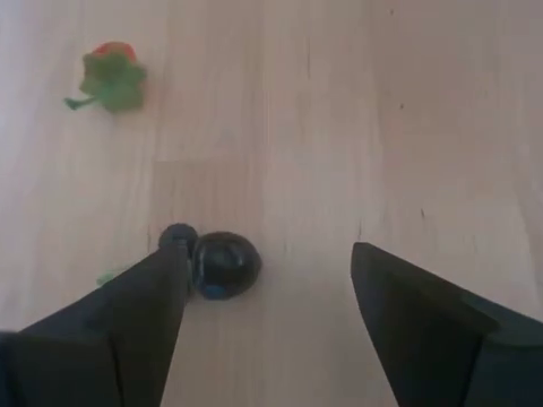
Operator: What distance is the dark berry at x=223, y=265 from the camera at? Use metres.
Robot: Around 0.121 metres
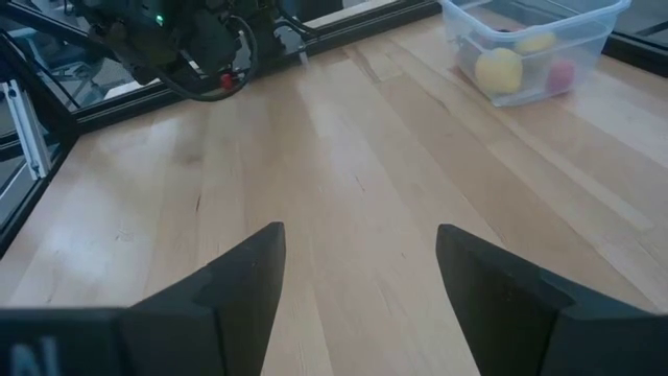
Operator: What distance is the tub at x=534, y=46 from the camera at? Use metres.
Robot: Around 0.301 metres
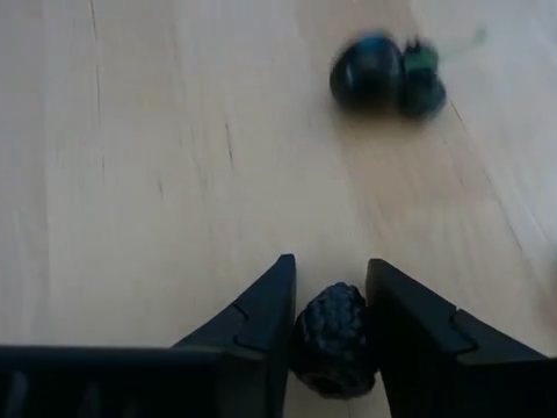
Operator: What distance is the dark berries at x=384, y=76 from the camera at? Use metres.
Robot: Around 0.112 metres
